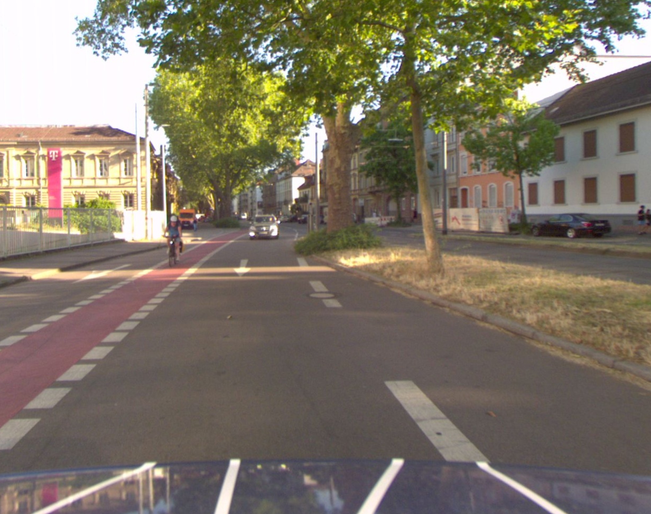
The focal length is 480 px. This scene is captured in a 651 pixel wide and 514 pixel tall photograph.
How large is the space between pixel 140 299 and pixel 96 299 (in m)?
0.99

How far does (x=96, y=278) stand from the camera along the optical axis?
12.9 metres

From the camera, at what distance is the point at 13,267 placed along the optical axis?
48.1 ft

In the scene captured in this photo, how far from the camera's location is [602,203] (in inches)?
1447

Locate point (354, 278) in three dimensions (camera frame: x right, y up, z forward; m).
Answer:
(0.55, -0.50, 12.18)

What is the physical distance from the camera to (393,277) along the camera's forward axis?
11200mm

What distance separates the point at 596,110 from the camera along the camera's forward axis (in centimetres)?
3621

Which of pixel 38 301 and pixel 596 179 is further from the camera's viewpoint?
pixel 596 179

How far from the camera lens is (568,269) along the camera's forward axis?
49.8 ft

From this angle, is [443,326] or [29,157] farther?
[29,157]

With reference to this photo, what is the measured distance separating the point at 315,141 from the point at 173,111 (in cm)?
3465

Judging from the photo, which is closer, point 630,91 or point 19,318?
point 19,318

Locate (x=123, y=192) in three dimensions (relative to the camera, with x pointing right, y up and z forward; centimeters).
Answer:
(-2319, 720, 5116)

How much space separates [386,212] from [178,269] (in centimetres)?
5776

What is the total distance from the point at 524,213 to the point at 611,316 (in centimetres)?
3167

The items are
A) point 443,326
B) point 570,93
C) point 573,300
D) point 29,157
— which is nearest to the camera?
point 443,326

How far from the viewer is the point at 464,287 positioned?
943cm

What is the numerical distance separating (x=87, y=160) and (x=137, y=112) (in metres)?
14.1

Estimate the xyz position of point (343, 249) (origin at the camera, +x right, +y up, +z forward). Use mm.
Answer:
(450, 299, 17328)

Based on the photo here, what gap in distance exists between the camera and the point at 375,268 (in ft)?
41.0

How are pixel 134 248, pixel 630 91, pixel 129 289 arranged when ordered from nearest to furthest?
pixel 129 289 < pixel 134 248 < pixel 630 91

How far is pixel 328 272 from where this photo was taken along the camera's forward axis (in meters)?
13.6

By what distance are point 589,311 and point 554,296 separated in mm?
1075
